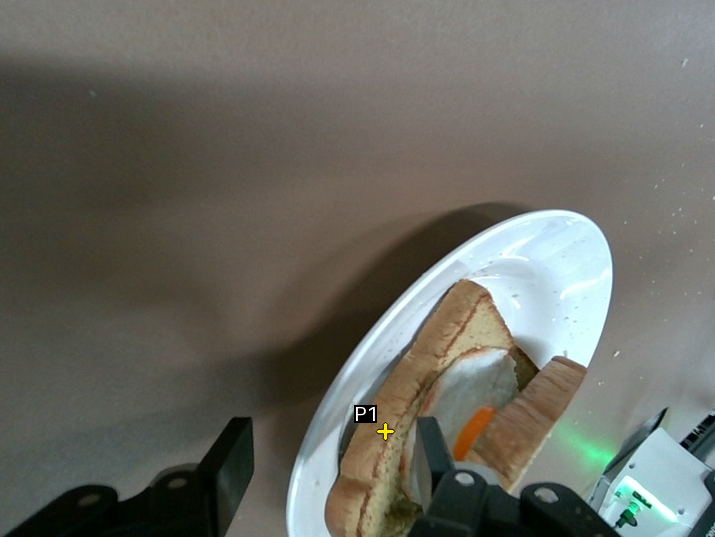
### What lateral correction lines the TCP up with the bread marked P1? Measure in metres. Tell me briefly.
0.022 m right.

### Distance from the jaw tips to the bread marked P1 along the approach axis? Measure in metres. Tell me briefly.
Still 0.031 m.

